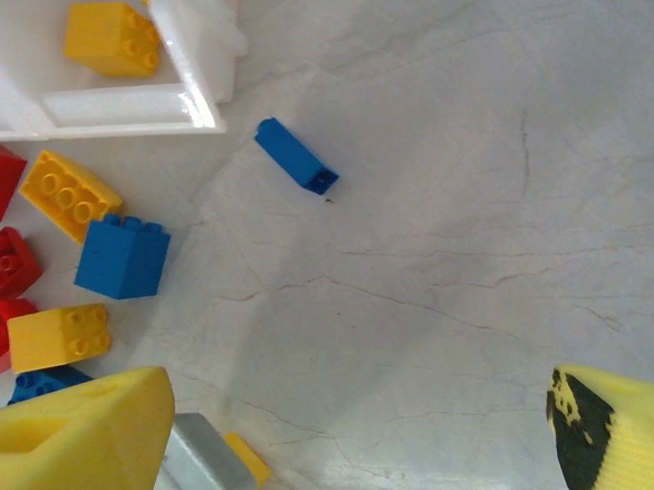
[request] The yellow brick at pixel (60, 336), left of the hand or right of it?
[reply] Left.
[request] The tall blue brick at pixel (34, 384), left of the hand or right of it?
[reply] Left.
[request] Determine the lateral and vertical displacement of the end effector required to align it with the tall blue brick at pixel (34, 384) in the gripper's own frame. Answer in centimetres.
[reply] 19.4 cm left, 13.1 cm down.
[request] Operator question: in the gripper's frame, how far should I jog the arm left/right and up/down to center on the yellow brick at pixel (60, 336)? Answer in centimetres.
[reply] 16.6 cm left, 9.3 cm down.
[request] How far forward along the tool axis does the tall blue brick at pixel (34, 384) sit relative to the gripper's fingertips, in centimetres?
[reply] About 12.4 cm.
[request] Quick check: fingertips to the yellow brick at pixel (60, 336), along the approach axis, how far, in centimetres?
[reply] About 12.3 cm.
